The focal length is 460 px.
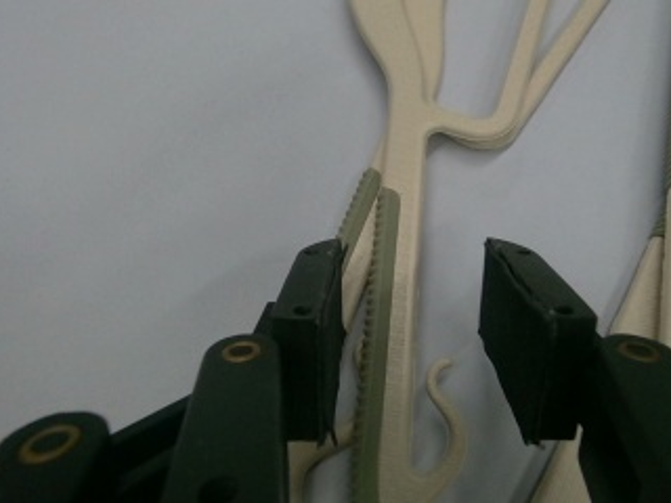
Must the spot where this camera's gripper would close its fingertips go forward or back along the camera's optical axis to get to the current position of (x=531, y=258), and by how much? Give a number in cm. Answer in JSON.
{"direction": "back", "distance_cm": 3.0}

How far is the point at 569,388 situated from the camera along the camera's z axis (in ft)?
0.226

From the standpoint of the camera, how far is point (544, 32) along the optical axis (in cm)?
14.5

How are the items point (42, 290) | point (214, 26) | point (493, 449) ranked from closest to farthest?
point (493, 449)
point (42, 290)
point (214, 26)

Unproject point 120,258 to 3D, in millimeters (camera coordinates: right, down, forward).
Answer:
(-57, 2, 125)

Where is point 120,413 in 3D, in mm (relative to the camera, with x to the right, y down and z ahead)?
(-50, 38, 110)

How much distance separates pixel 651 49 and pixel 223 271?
15.1cm

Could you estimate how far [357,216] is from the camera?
12.1cm

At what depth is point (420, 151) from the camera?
0.126 m

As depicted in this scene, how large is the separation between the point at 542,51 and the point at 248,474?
14.9 centimetres

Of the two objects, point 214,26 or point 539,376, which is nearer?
point 539,376

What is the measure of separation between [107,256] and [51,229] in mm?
19

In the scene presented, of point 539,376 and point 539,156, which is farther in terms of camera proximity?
point 539,156

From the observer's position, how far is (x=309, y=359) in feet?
0.238

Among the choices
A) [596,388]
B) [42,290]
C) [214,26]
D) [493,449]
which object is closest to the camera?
[596,388]

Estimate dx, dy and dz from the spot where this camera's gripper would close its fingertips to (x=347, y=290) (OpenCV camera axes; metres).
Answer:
(-0.015, 0.001, -0.008)

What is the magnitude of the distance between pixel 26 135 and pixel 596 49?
0.179 meters

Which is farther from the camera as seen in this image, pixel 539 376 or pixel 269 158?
pixel 269 158

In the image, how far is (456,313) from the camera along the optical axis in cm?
11.4

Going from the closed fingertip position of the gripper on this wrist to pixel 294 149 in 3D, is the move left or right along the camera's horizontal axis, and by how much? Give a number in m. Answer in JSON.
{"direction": "left", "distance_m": 0.029}

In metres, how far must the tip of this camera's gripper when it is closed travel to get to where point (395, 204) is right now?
0.022

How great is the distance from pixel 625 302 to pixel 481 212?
0.043 meters

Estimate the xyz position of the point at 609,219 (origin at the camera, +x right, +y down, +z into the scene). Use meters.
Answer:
(0.075, -0.009, 0.120)

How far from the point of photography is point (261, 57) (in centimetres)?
14.7

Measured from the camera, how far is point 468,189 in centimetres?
12.6

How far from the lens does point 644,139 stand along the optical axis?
0.420ft

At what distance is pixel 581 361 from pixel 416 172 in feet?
0.231
